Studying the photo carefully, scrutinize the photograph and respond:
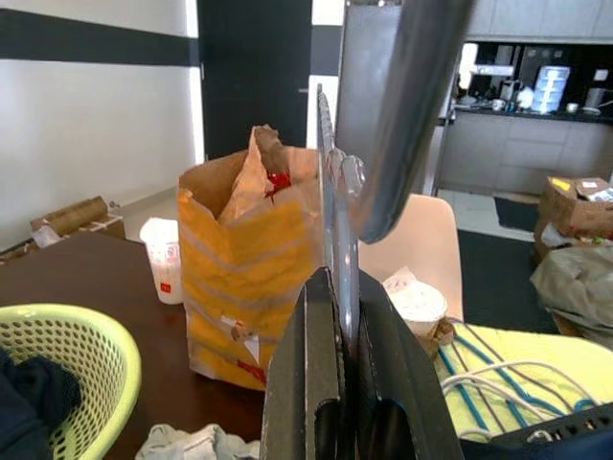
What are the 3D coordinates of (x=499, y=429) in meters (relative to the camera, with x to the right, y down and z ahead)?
(0.194, 0.208, 0.394)

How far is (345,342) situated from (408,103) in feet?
0.151

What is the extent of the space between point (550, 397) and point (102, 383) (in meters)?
0.505

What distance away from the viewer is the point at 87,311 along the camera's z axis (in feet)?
1.547

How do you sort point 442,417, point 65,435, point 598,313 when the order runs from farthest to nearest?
1. point 598,313
2. point 65,435
3. point 442,417

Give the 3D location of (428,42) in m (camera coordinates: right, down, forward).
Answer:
(0.016, -0.024, 0.051)

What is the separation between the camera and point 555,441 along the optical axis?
0.295 meters

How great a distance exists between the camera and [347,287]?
78mm

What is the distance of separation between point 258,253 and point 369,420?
30.8 centimetres

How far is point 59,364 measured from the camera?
17.92 inches

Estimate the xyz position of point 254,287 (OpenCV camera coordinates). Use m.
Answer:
(-0.053, 0.060, 0.378)

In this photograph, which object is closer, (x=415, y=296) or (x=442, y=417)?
(x=442, y=417)

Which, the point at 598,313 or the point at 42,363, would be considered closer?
the point at 42,363

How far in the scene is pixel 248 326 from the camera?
39.9 cm

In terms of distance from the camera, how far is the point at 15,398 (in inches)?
15.47

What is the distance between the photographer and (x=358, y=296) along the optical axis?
7.9cm

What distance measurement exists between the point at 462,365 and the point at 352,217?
49.4 cm

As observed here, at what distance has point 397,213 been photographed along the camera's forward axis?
0.063 m

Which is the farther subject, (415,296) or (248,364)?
(415,296)

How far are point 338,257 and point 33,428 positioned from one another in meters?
0.449

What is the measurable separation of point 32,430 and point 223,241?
0.865 ft

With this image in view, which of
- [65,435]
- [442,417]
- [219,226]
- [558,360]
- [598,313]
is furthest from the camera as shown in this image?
[598,313]

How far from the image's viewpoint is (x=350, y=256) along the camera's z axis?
0.078 meters
